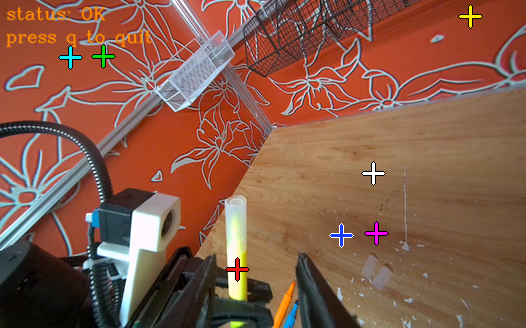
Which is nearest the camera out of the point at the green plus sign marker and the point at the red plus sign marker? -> the point at the red plus sign marker
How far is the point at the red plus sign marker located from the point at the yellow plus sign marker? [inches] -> 23.4 inches
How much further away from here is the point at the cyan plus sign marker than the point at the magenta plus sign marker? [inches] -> 5.0 inches
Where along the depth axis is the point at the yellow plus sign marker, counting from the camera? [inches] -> 14.2 inches
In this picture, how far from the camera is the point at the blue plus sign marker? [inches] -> 15.7 inches
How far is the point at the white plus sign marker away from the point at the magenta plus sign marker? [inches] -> 5.6 inches
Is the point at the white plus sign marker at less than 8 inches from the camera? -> no
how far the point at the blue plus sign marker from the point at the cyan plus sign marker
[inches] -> 31.3 inches
